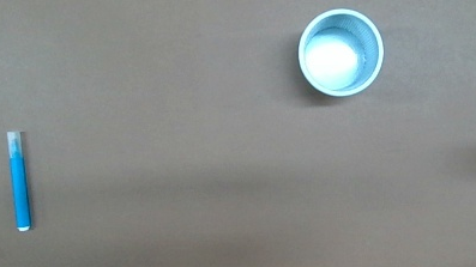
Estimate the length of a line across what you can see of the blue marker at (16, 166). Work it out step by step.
Real span ≈ 13.0 cm
Endpoints: (13, 132), (24, 230)
Span in the image = sqrt((24 - 13)^2 + (230 - 132)^2) = 99 px
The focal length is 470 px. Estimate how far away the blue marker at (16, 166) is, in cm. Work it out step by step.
Distance = focal length * real span / span in the image = 470 * 13.0 / 99 = 61.7 cm
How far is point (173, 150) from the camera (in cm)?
60.6
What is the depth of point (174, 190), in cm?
61.6
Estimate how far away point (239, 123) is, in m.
0.599
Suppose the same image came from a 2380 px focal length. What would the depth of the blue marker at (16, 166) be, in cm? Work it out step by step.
Distance = focal length * real span / span in the image = 2380 * 13.0 / 99 = 312.5 cm
